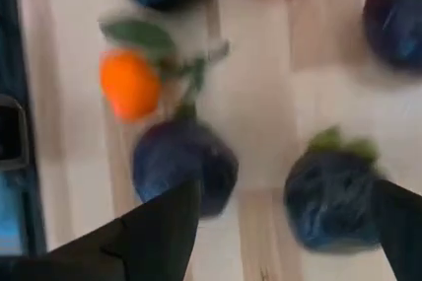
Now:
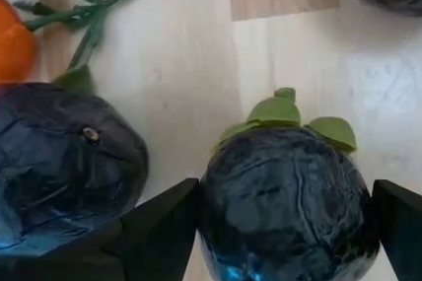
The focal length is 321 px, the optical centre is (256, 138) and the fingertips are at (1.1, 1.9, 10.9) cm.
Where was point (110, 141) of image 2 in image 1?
[222, 156]
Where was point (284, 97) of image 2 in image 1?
[334, 130]
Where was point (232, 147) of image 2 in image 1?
[313, 166]
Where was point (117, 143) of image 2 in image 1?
[225, 157]
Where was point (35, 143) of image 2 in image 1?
[189, 159]
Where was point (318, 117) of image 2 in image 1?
[352, 139]
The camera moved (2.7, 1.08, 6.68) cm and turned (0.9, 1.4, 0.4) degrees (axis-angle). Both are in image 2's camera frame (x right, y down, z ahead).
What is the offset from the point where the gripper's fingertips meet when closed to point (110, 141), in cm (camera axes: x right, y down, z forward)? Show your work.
In image 1: (222, 156)
Lens distortion: small
Without the rotation = (222, 156) rotated by (-0.9, -1.4, -0.4) degrees = (214, 161)
Shift in x = 214 - 110 = 104 px
Pixels from centre = 214 - 256 = -42 px
Depth = (focal length * move right - pixels from centre * move ahead) / shift = (321 * 2.7 - (-42) * 6.68) / 104 = (866.7 - (-280.56)) / 104 = 1147.26 / 104 = 11.0 cm
Right of the camera = (x - centre x) * depth / focal length = (110 - 256) * 11.0 / 321 = -5.0 cm
Down from the camera = (y - centre y) * depth / focal length = (141 - 138) * 11.0 / 321 = 0.1 cm
From the fingertips = (right, down, depth) - fingertips = (-5.0, 0.1, 11.0) - (1.1, 1.9, 10.9) = (-6.1, -1.8, 0.1) cm
Between the fingers? no
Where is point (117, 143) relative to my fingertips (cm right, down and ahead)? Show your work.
In image 1: (225, 157)
Lens distortion: small
Without the rotation = (225, 157) rotated by (-0.9, -1.4, -0.4) degrees = (217, 162)
Shift in x = 217 - 117 = 100 px
Pixels from centre = 217 - 256 = -39 px
Depth = (focal length * move right - pixels from centre * move ahead) / shift = (321 * 2.7 - (-39) * 6.68) / 100 = (866.7 - (-260.52)) / 100 = 1127.22 / 100 = 11.3 cm
Right of the camera = (x - centre x) * depth / focal length = (117 - 256) * 11.3 / 321 = -4.9 cm
Down from the camera = (y - centre y) * depth / focal length = (143 - 138) * 11.3 / 321 = 0.2 cm
From the fingertips = (right, down, depth) - fingertips = (-4.9, 0.2, 11.3) - (1.1, 1.9, 10.9) = (-6.0, -1.7, 0.4) cm
Between the fingers? no
